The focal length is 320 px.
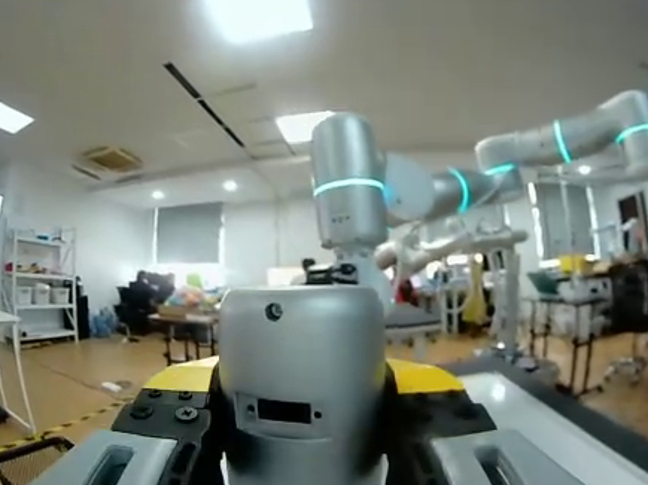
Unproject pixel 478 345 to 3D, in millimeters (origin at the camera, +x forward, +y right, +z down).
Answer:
(3264, 1824, 1231)

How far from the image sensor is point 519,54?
6.320ft

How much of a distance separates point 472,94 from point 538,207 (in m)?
2.837

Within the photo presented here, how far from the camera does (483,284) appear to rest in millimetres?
3937

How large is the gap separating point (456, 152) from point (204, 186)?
377.3 centimetres

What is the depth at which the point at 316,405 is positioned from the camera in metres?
0.072

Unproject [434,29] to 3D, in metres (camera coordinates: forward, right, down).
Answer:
(1.807, 0.824, -1.534)

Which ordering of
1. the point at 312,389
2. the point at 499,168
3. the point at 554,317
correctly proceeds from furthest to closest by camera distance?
the point at 554,317
the point at 499,168
the point at 312,389

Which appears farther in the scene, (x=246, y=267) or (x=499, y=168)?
(x=246, y=267)

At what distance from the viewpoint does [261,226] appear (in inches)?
201.06

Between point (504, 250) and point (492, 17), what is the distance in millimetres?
1713

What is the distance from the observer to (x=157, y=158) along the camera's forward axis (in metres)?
3.682

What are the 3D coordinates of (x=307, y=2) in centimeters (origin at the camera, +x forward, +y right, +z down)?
(155.8, -8.5, -150.4)

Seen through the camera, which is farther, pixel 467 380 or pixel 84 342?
pixel 84 342

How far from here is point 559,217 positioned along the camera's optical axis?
3878 millimetres

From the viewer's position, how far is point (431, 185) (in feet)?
1.617

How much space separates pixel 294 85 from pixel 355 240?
2557 millimetres

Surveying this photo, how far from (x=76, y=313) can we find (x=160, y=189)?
7.921ft

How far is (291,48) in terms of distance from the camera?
6.675ft

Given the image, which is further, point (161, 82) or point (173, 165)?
point (173, 165)

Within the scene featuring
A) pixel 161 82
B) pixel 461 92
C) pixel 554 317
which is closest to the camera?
pixel 161 82

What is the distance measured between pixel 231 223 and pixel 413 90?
3622 mm

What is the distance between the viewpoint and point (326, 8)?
1644 mm
